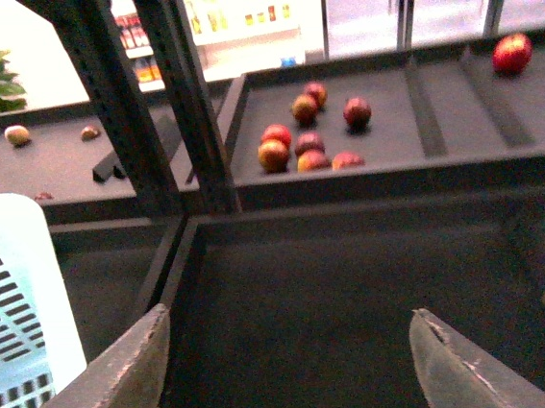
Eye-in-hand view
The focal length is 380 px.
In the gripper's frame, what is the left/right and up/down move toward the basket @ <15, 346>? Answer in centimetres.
left: 25.1 cm, down: 21.5 cm
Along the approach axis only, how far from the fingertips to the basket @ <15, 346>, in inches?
approximately 7.7 in
